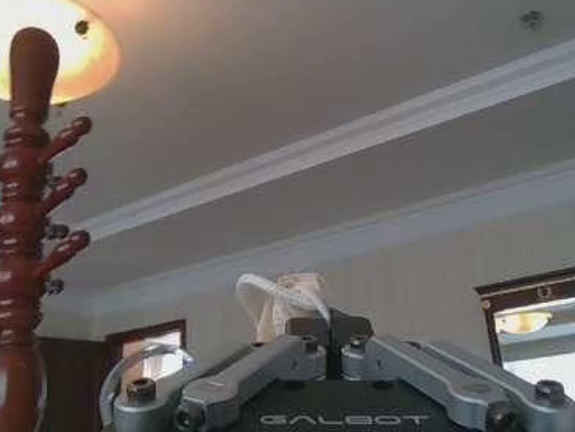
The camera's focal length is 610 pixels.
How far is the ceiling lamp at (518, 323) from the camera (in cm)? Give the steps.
Actual size: about 28.0 cm
Edges: (496, 325), (548, 321)
Size in the image = sqrt((548 - 496)^2 + (325 - 321)^2) = 52 px
Distance from the camera = focal length * actual size / size in the image = 610 * 28.0 / 52 = 328.5 cm
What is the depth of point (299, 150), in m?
3.340
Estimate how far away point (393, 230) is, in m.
4.055
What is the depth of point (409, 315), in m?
3.810
